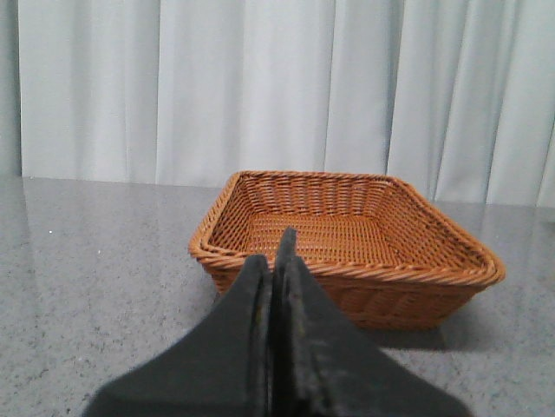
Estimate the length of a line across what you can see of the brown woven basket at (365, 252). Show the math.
Actual span ≈ 25.5 cm
Opposite edges: (209, 210), (497, 281)
Span in the image = sqrt((497 - 209)^2 + (281 - 210)^2) = 297 px
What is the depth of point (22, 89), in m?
0.769
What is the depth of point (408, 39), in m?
0.724
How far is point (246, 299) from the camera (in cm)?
9.1
